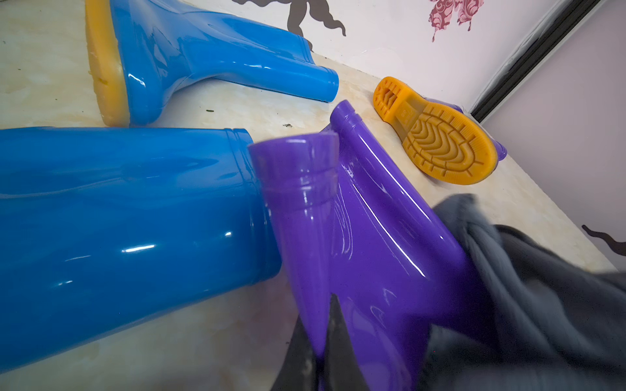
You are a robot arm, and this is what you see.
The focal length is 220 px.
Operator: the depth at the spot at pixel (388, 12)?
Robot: 52.1 cm
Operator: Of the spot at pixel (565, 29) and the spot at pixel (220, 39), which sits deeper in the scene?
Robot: The spot at pixel (565, 29)
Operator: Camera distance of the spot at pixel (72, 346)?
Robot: 10.0 cm
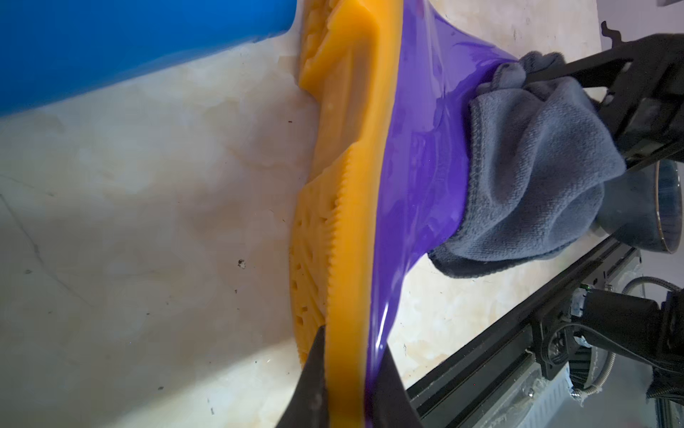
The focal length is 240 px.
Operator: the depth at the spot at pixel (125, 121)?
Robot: 10.7 cm
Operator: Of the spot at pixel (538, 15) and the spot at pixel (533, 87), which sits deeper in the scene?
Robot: The spot at pixel (538, 15)
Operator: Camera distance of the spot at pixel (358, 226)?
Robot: 6.2 cm
